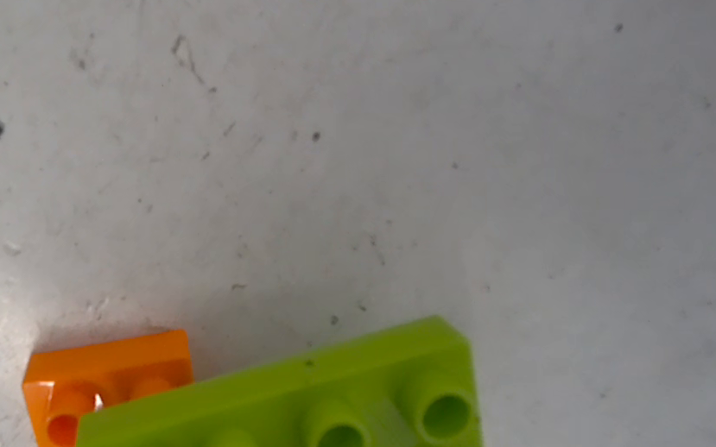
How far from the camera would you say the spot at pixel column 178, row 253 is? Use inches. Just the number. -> 4.2
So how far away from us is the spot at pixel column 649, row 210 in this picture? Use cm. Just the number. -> 13.7
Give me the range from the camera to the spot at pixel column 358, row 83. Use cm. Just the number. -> 10.8
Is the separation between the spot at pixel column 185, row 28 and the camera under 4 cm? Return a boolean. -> false
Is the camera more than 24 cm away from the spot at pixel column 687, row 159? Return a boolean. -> false
